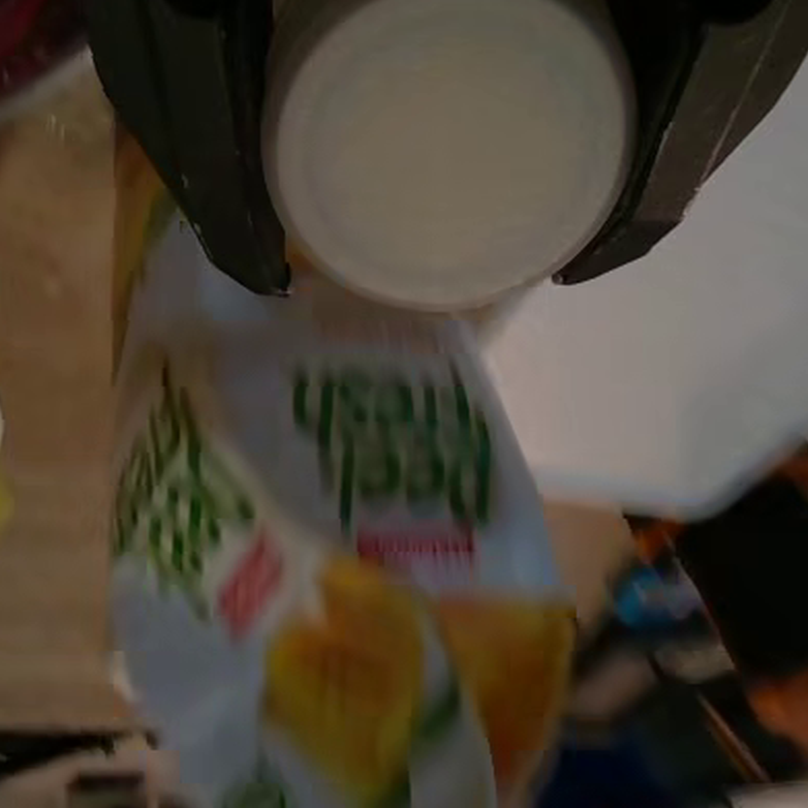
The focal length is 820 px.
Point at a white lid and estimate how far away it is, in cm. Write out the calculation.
Location: (449, 151)
Opposite edges: (267, 140), (629, 140)
Size in the image = 629 - 267 = 362 px
Physical size ≈ 3.3 cm
Depth = focal length * physical size / size in the image = 820 * 3.3 / 362 = 7.5 cm
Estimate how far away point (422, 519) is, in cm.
13.1
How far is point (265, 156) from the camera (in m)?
0.08
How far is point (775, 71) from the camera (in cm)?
6.8
